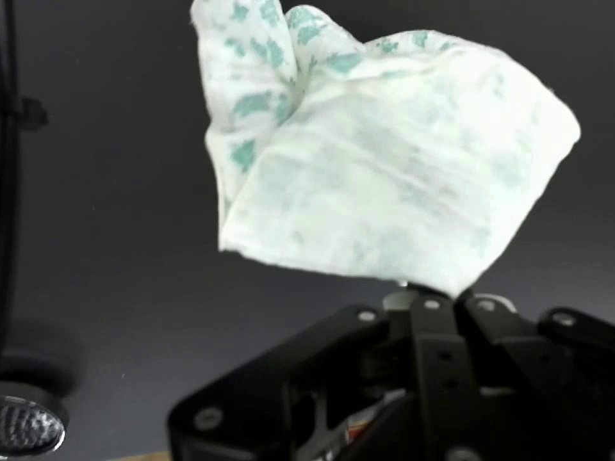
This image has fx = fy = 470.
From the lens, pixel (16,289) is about 0.384 metres away.
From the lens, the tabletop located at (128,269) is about 0.381 metres away.
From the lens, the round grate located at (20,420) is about 0.431 metres away.
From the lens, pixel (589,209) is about 0.387 metres away.
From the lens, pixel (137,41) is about 0.287 metres away.
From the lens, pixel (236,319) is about 0.424 metres away.
